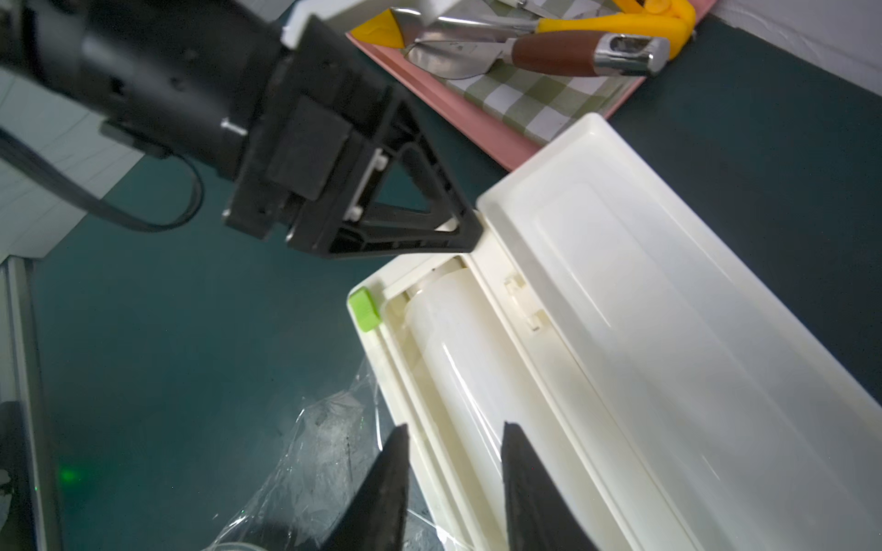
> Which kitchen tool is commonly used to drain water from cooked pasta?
A colander.
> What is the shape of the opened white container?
The opened white container is long and rectangular.
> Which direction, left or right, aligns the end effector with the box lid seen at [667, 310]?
Confirmed: right.
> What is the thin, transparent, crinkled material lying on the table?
It is a sheet of clear plastic film.
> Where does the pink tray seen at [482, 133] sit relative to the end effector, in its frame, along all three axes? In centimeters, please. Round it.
3 cm to the right, 7 cm up and 24 cm forward.
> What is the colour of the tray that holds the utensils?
Pink.
